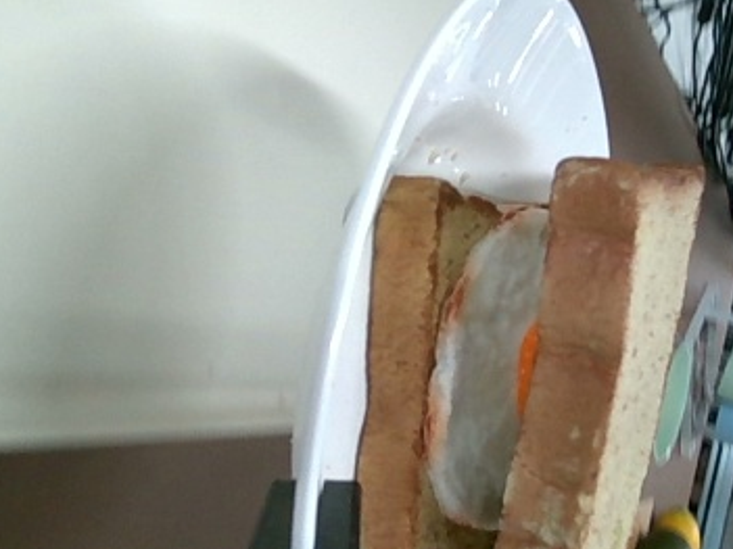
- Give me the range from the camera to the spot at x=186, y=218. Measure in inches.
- approx. 11.2 in
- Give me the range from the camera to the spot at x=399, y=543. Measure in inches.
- approx. 7.6 in
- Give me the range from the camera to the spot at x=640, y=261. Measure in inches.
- approx. 6.4 in
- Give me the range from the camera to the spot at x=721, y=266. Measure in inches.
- approx. 47.8 in
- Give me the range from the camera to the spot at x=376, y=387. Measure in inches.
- approx. 7.6 in
